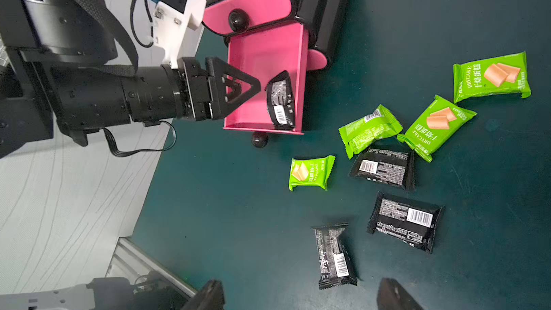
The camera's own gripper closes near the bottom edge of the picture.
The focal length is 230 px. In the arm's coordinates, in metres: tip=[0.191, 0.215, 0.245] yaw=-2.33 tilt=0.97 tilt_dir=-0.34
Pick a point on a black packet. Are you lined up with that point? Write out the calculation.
Black packet: pixel (402, 217)
Spot straight below the gripper: (394, 277)
Error right in the image: about 0.023 m
Error up in the image: about 0.066 m
Image right, in the arm's axes = (cos(yaw), sin(yaw)) = (cos(-2.33), sin(-2.33)) = (-0.688, -0.725)
Image up, in the arm's axes = (-sin(yaw), cos(yaw)) = (0.725, -0.688)
Move = error right * image right + error up * image up = 0.023 * (-0.688, -0.725) + 0.066 * (0.725, -0.688) = (0.032, -0.062) m
Target = tip + move = (0.191, 0.215) + (0.032, -0.062) = (0.223, 0.153) m
Distance to move = sqrt(0.032^2 + (-0.062)^2) = 0.070 m
Lined up (within 0.02 m)? 0.070 >= 0.02, so no
